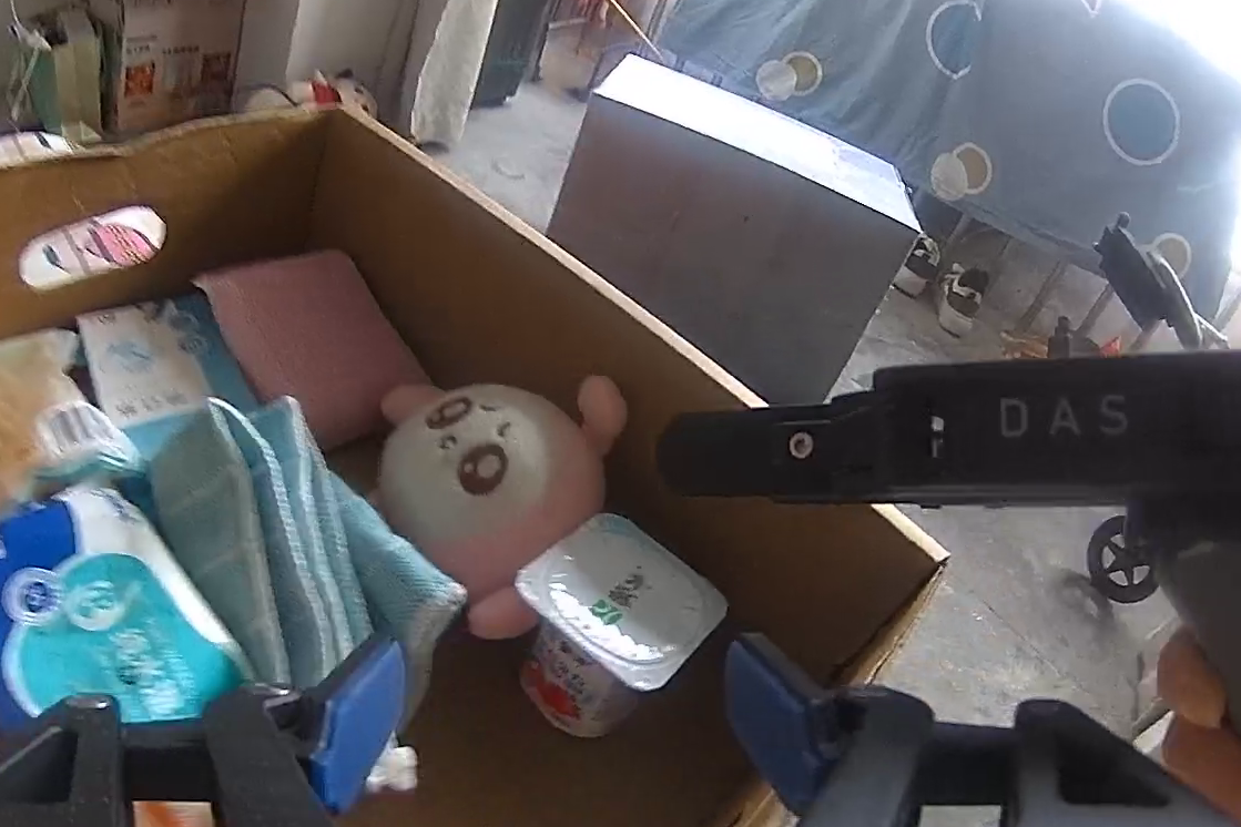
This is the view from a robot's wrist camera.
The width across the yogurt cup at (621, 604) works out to 7.3 cm.
